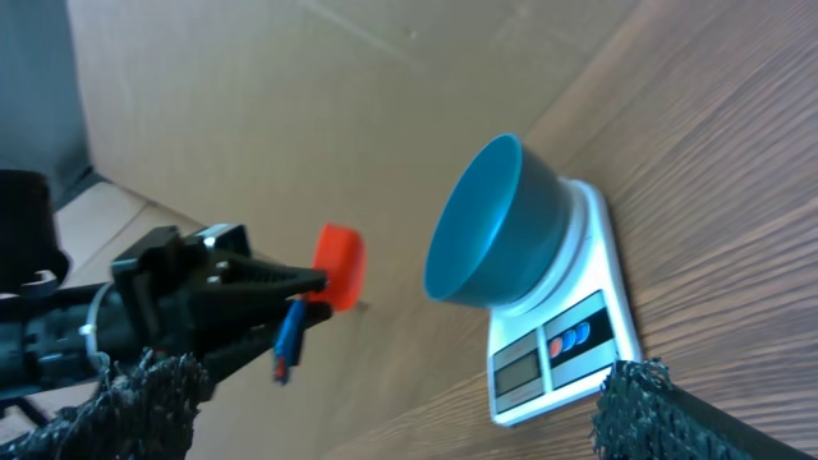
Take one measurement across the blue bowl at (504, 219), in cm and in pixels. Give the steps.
Actual size ≈ 13.3 cm
Edge pixels: (464, 303), (536, 158)
Apparent size = √((536 − 464)² + (303 − 158)²) = 162 px
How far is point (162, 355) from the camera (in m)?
0.218
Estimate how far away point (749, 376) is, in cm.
20.7
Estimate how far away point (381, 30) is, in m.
0.579
